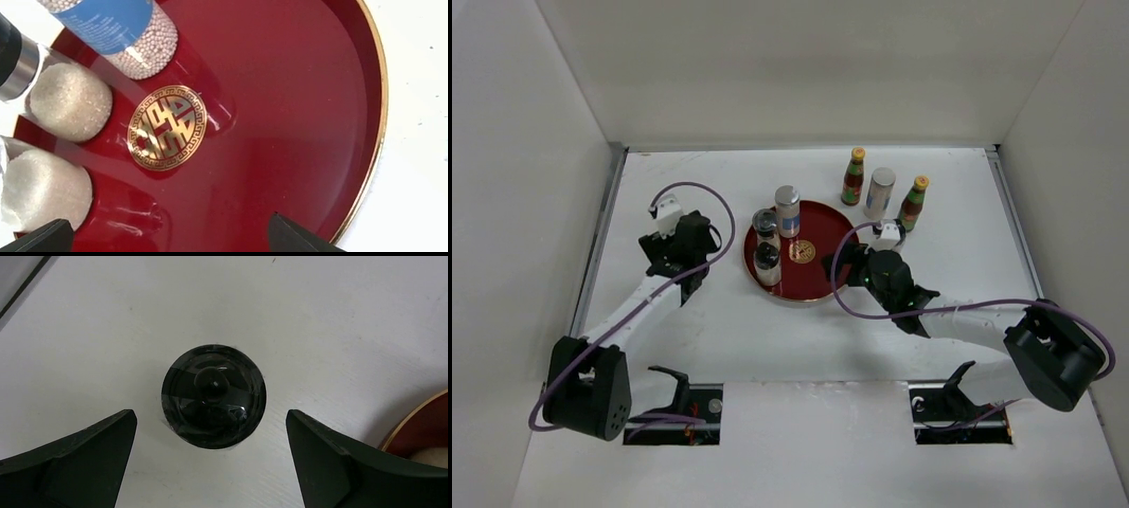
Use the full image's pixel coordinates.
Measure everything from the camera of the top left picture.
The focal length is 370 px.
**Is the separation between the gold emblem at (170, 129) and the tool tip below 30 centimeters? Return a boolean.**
True

